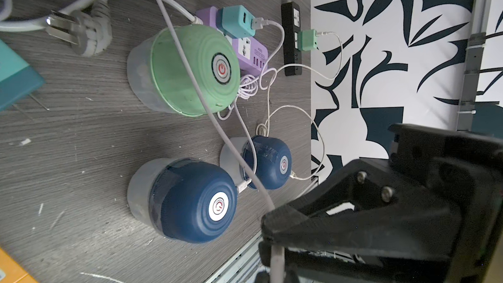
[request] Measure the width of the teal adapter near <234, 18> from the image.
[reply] I'd estimate 2.1 inches.
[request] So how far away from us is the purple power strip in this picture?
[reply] Its depth is about 15.4 inches.
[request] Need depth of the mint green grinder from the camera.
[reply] Looks like 8.4 inches.
